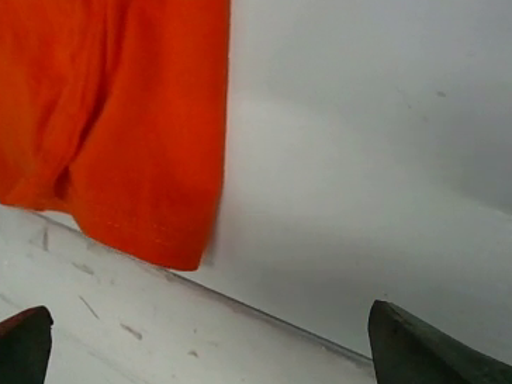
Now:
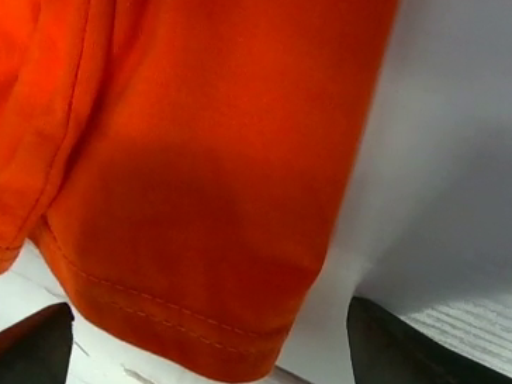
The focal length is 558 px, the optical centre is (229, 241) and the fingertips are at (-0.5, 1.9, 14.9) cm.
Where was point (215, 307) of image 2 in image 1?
[157, 217]
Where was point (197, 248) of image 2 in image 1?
[150, 178]
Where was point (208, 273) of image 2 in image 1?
[156, 193]
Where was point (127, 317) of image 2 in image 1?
[108, 228]
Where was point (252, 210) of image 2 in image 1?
[178, 153]
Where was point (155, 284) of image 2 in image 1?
[124, 206]
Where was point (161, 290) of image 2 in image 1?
[127, 209]
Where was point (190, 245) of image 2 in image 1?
[146, 177]
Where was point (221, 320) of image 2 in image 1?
[160, 224]
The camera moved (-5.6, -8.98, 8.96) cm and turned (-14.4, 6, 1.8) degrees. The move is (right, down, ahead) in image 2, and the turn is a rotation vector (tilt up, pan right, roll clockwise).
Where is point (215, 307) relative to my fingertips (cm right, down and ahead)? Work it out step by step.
Same point in image 1: (157, 217)
Lens distortion: small
With the camera's turn undone = (157, 217) rotated by (14.4, -6, -1.8) degrees = (89, 73)
Disparity in y = 73 - 307 = -234 px
Pixels from centre = 73 - 241 = -168 px
Depth = (focal length × move down - pixels from centre × move ahead) / disparity = (558 × (-8.98) - (-168) × 8.96) / (-234) = (-5010.84 - (-1505.28)) / (-234) = -3505.56 / (-234) = 15.0 cm
Right of the camera = (x - centre x) × depth / focal length = (215 - 229) × 15.0 / 558 = -0.4 cm
Down from the camera = (y - centre y) × depth / focal length = (307 - 241) × 15.0 / 558 = 1.8 cm
From the fingertips = (right, down, depth) - fingertips = (-0.4, 1.8, 15.0) - (-0.5, 1.9, 14.9) = (0.1, -0.1, 0.1) cm
Is that point where the fingertips would close? yes
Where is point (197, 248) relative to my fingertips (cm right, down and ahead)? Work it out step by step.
Same point in image 1: (150, 178)
Lens distortion: small
With the camera's turn undone = (150, 178) rotated by (14.4, -6, -1.8) degrees = (77, 29)
Disparity in y = 29 - 248 = -219 px
Pixels from centre = 29 - 241 = -212 px
Depth = (focal length × move down - pixels from centre × move ahead) / disparity = (558 × (-8.98) - (-212) × 8.96) / (-219) = (-5010.84 - (-1899.52)) / (-219) = -3111.32 / (-219) = 14.2 cm
Right of the camera = (x - centre x) × depth / focal length = (197 - 229) × 14.2 / 558 = -0.8 cm
Down from the camera = (y - centre y) × depth / focal length = (248 - 241) × 14.2 / 558 = 0.2 cm
From the fingertips = (right, down, depth) - fingertips = (-0.8, 0.2, 14.2) - (-0.5, 1.9, 14.9) = (-0.3, -1.7, -0.7) cm
Is that point where the fingertips would close? maybe
